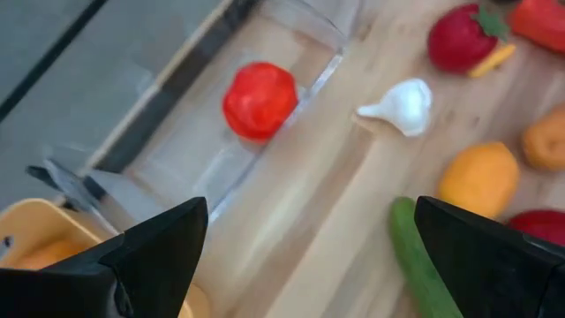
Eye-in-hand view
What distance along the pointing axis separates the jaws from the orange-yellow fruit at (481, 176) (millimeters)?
134 mm ahead.
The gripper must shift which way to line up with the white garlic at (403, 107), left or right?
Right, I think.
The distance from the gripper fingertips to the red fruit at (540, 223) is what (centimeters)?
roughly 24.1 cm
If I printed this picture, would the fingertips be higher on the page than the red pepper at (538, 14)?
No.
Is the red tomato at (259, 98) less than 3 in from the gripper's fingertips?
No
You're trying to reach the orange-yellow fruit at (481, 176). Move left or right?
Right, I think.
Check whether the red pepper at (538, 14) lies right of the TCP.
Yes
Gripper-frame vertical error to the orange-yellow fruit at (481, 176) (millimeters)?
It's 41 mm down.
